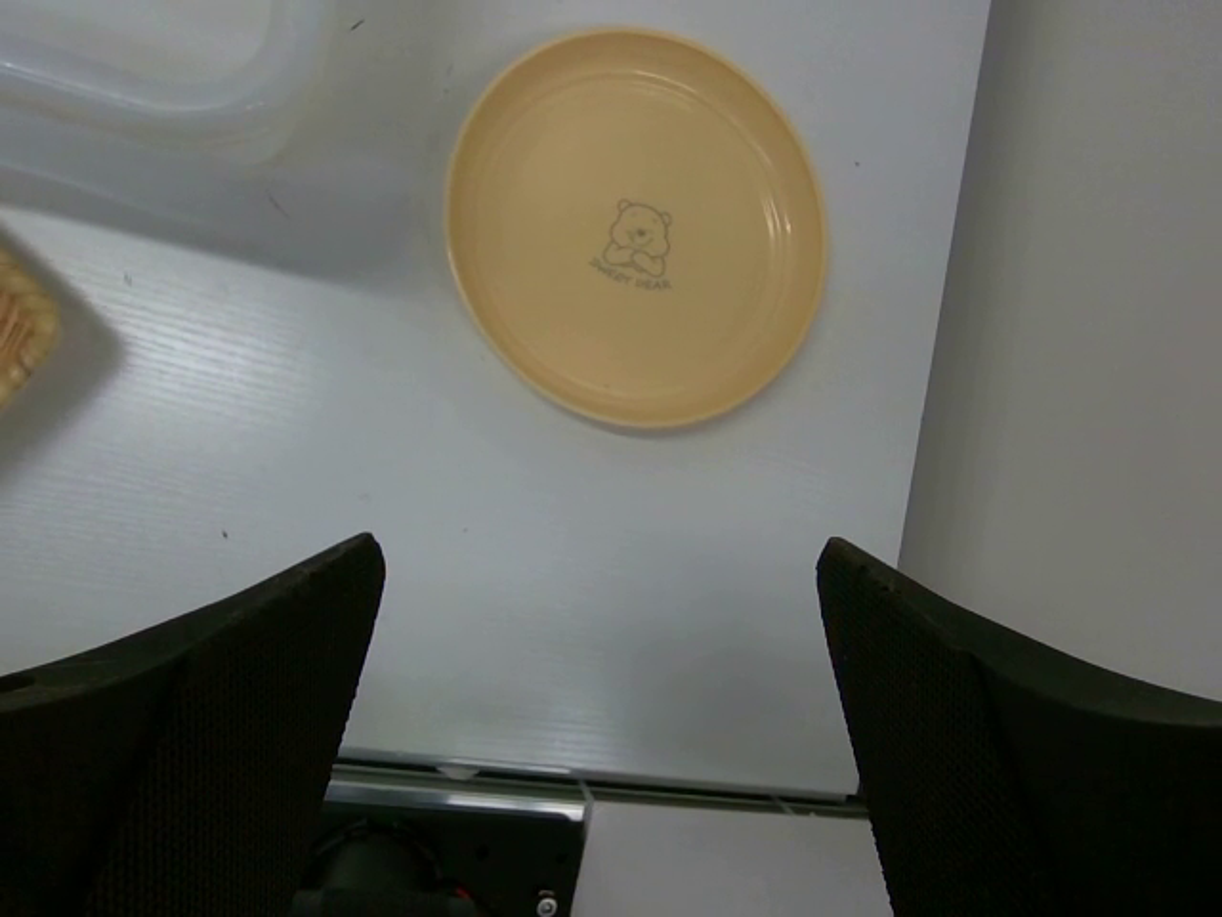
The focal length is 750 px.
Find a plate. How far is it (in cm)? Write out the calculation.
Location: (638, 230)
Edges: (447, 228), (823, 228)
Span in the image = 823 - 447 = 376 px
Real span ~ 20.0 cm
Depth = focal length * real span / span in the image = 750 * 20.0 / 376 = 39.9 cm
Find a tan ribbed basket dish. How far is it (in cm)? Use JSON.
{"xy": [27, 310], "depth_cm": 29.2}
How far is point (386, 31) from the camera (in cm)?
35.4
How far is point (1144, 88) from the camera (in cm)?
39.2
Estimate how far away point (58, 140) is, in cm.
31.7
